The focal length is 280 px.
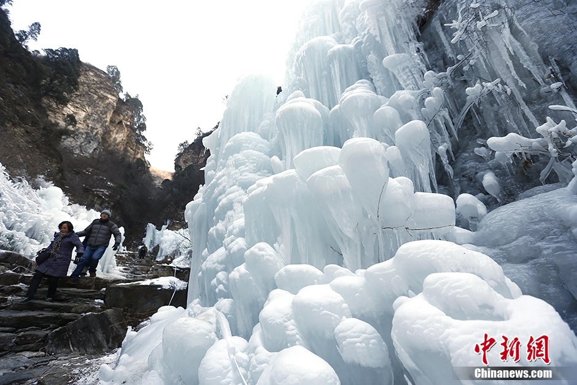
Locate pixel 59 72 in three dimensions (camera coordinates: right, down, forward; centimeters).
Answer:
(-1652, -869, 2016)

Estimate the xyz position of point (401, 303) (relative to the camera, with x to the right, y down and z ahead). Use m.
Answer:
(0.61, 0.60, 1.51)

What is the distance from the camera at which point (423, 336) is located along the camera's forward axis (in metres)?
1.16

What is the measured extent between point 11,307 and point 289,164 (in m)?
4.74

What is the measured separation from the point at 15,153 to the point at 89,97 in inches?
511

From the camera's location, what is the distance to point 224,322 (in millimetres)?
2697

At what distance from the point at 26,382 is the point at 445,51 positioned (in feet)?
24.5

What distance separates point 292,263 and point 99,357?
2.77m

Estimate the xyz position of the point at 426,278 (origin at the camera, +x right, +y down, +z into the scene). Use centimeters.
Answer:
(69, 43, 140)

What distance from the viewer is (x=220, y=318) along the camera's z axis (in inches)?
109

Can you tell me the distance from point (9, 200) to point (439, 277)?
1369cm

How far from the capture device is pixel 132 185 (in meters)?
24.7

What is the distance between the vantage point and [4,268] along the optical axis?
6.04 meters

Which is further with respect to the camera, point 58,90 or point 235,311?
point 58,90

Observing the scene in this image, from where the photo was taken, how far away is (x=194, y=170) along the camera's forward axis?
942 inches

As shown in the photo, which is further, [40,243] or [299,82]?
[40,243]

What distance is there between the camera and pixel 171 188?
24656 mm

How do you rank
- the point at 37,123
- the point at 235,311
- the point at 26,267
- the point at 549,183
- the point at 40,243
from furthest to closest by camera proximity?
the point at 37,123
the point at 40,243
the point at 26,267
the point at 549,183
the point at 235,311

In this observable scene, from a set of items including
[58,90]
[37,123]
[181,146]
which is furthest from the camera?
[181,146]

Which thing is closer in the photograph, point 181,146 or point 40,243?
point 40,243

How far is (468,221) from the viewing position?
3244 mm

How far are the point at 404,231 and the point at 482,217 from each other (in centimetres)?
129

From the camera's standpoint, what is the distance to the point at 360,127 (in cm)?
398
